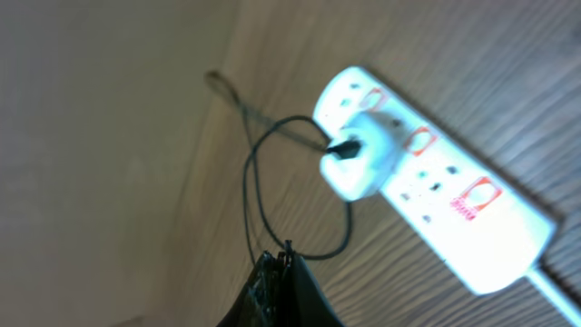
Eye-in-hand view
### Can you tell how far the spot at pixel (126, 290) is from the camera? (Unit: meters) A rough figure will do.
approximately 0.91 m

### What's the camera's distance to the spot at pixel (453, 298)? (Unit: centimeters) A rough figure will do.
approximately 23 cm

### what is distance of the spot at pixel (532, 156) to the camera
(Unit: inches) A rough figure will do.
approximately 7 in

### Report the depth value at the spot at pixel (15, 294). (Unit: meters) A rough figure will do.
approximately 0.68 m

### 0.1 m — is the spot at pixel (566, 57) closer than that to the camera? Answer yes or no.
no

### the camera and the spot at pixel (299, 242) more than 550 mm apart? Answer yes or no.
no

